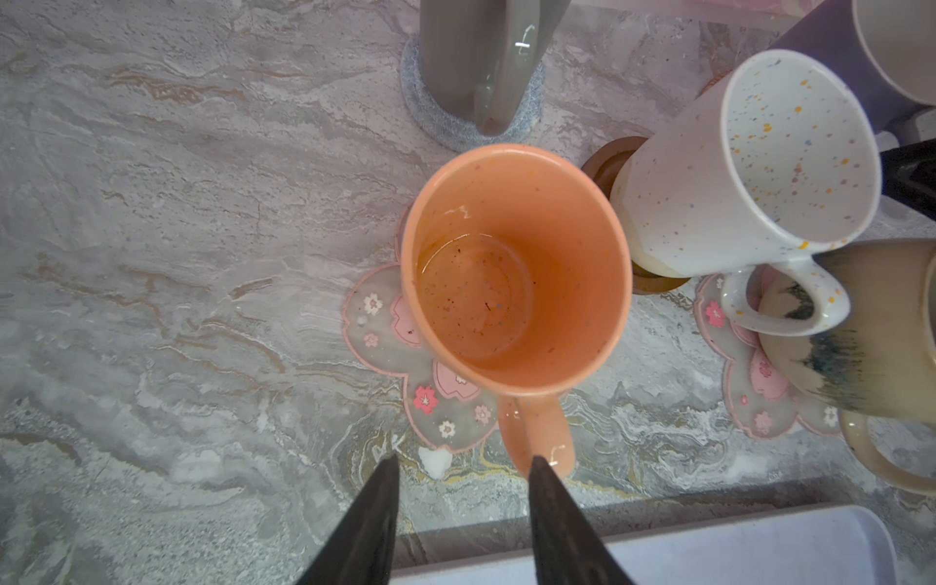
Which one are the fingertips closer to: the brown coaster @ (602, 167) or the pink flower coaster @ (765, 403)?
brown coaster

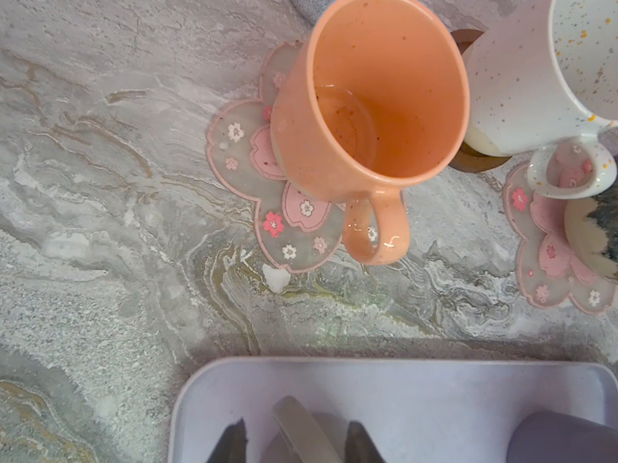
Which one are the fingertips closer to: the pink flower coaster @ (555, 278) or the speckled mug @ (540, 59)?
speckled mug

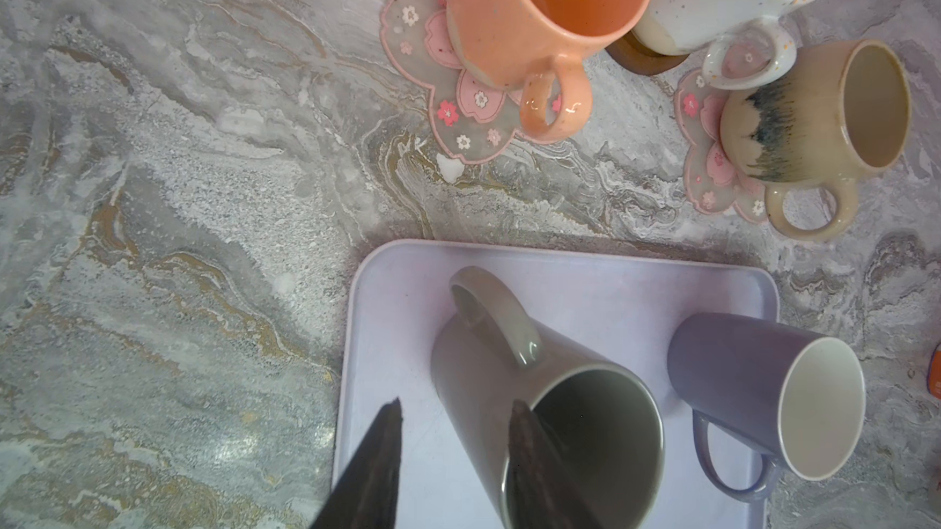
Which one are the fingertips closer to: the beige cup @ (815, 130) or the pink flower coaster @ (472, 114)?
pink flower coaster

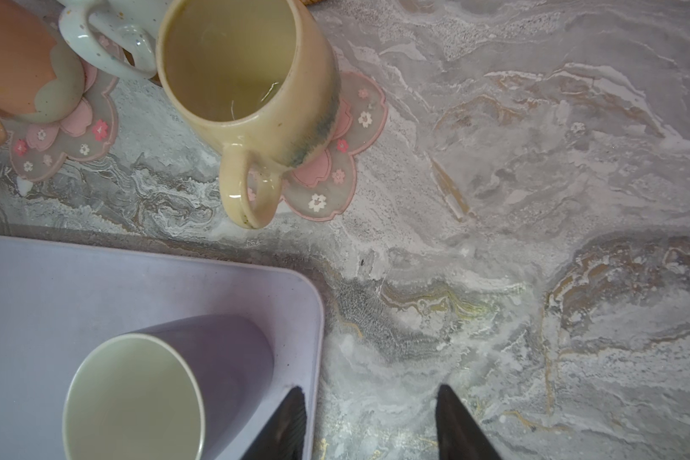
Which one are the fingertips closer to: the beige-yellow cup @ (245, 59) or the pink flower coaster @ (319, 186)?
pink flower coaster

